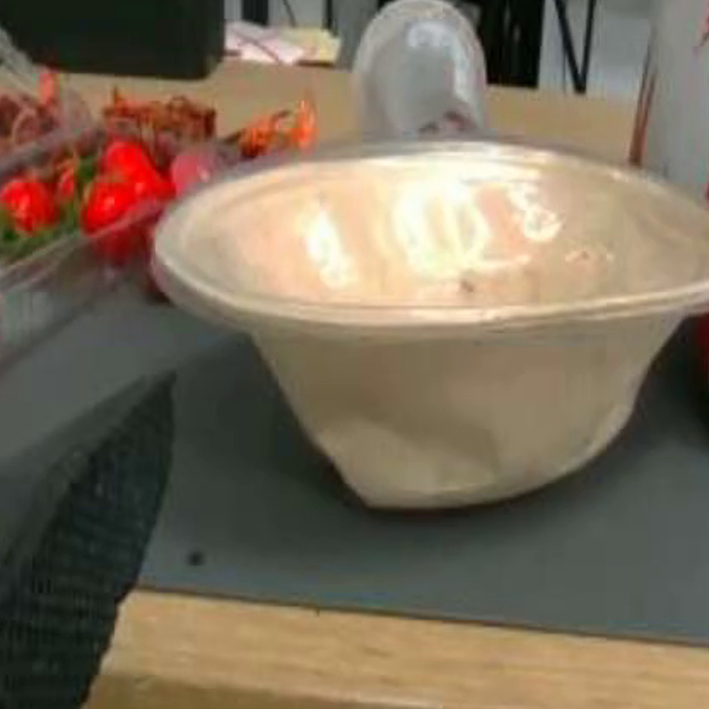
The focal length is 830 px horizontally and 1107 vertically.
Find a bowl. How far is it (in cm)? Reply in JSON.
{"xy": [474, 371], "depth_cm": 24.1}
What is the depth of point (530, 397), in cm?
25.5
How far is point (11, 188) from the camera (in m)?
0.413
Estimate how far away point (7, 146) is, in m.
0.465
